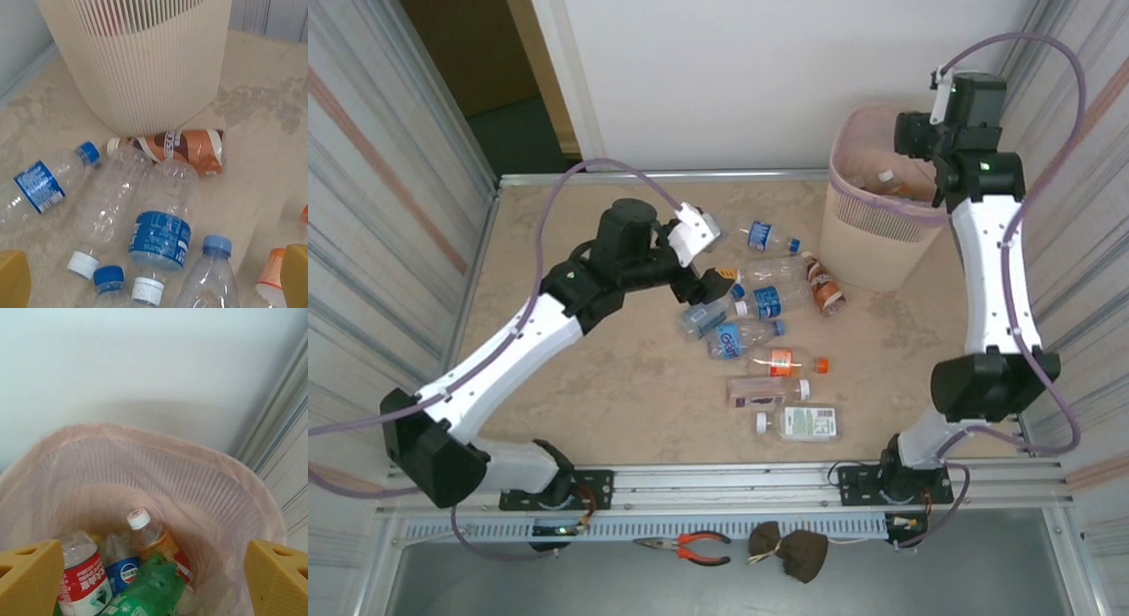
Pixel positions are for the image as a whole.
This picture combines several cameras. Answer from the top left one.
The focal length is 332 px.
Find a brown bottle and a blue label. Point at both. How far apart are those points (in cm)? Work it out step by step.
Brown bottle: pixel (186, 150), depth: about 41.9 cm
Blue label: pixel (42, 186), depth: about 42.0 cm
Offset in the image plane: about 18.8 cm
Depth offset = 42.0 - 41.9 = 0.1 cm
Distance = sqrt(offset in the image plane^2 + depth offset^2) = sqrt(18.8^2 + 0.1^2) = 18.8 cm
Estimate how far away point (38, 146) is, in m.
0.524
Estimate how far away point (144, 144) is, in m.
0.449
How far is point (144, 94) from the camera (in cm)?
42.5
